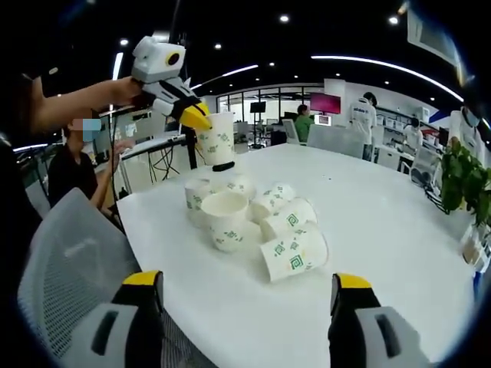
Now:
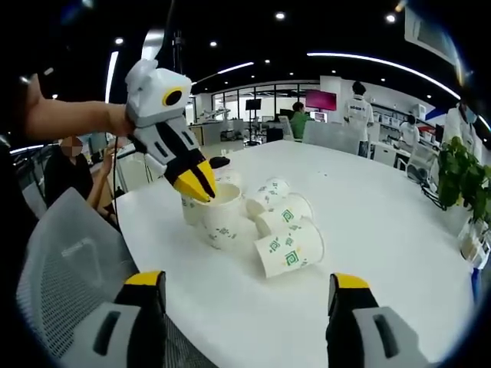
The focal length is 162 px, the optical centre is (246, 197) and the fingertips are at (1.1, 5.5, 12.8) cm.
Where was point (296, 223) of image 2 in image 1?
[301, 227]
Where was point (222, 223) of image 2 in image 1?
[229, 226]
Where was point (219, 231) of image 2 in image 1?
[226, 234]
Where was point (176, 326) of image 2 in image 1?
[179, 328]
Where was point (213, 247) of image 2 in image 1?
[218, 249]
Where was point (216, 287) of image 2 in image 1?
[220, 288]
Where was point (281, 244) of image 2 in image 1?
[286, 248]
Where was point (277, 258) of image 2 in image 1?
[282, 262]
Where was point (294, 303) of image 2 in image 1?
[297, 306]
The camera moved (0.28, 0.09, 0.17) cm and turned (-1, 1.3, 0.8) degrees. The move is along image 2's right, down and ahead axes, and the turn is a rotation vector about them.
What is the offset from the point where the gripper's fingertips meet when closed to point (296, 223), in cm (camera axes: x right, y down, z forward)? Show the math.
Match in image 1: (301, 227)
Lens distortion: small
Without the rotation = (301, 227) rotated by (1, -1.3, -0.8) degrees = (297, 223)
Disparity in x = 297 - 296 = 1 px, too small to triangulate
Depth ~ 22.1 cm
Right of the camera ~ 7.1 cm
Down from the camera ~ 3.6 cm
Offset = (right, down, depth) - fingertips = (7.1, 3.6, 22.1) - (1.1, 5.5, 12.8) = (6.0, -1.9, 9.3) cm
Between the fingers? no
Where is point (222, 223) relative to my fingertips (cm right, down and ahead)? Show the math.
Match in image 1: (229, 226)
Lens distortion: small
Without the rotation = (229, 226) rotated by (1, -1.3, -0.8) degrees = (226, 223)
Disparity in x = 226 - 222 = 4 px, too small to triangulate
Depth ~ 23.1 cm
Right of the camera = (x - centre x) * depth / focal length = (222 - 246) * 23.1 / 162 = -3.4 cm
Down from the camera = (y - centre y) * depth / focal length = (223 - 197) * 23.1 / 162 = 3.7 cm
Offset = (right, down, depth) - fingertips = (-3.4, 3.7, 23.1) - (1.1, 5.5, 12.8) = (-4.5, -1.8, 10.3) cm
Between the fingers? no
